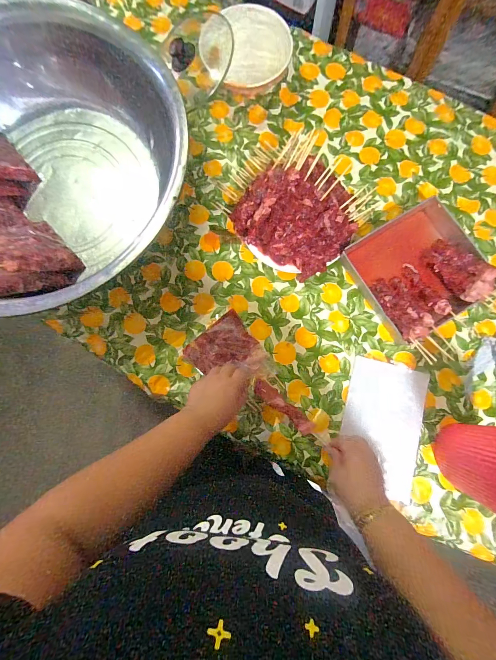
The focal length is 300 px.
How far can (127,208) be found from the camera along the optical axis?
696 millimetres

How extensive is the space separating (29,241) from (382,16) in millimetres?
1167

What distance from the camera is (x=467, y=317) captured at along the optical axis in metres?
0.62

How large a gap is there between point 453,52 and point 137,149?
0.95 meters

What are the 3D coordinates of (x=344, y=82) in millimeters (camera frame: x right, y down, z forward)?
(230, -587, 719)

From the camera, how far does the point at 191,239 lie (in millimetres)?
679

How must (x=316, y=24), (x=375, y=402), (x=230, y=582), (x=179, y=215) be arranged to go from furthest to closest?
(x=316, y=24), (x=179, y=215), (x=375, y=402), (x=230, y=582)

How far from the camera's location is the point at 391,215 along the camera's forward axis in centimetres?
66.7

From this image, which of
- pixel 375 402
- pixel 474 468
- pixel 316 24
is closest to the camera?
pixel 474 468

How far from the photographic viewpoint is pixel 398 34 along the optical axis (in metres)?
0.91

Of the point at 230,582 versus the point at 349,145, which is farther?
the point at 349,145

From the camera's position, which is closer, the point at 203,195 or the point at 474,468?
the point at 474,468

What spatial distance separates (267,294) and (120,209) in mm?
385

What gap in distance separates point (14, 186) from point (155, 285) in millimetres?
376

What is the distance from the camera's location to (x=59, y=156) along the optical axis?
2.337 ft

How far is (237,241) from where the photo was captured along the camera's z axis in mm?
676

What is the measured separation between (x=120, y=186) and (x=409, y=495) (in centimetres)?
89.3

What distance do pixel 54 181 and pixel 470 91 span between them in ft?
3.95

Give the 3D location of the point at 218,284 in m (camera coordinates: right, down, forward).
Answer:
(-0.064, -0.098, 0.662)

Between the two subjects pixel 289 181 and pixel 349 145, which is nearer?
pixel 289 181

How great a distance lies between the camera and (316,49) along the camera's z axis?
737 millimetres

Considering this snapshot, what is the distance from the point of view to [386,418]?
59.4 cm

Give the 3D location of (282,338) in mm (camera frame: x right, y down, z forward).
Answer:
(74, 20, 638)
